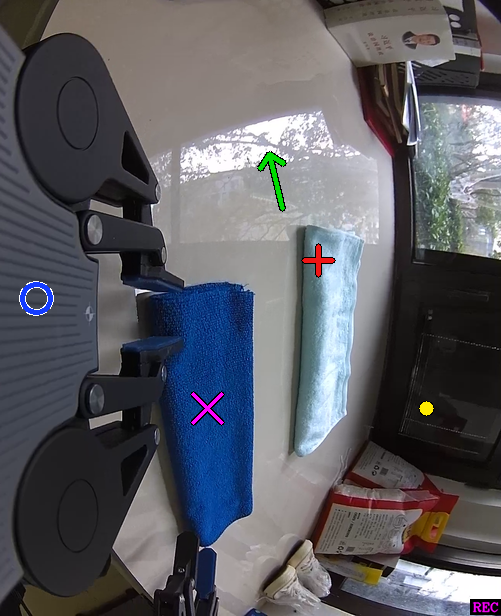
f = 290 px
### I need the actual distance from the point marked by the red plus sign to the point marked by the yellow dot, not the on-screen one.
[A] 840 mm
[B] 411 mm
A

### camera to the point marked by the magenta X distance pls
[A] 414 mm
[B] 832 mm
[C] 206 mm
C

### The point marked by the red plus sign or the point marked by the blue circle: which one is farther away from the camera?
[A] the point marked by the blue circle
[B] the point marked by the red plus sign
B

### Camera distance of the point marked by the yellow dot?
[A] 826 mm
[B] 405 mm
A

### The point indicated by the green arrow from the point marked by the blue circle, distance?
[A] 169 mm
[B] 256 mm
B

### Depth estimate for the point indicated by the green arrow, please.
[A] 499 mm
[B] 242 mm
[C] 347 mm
B

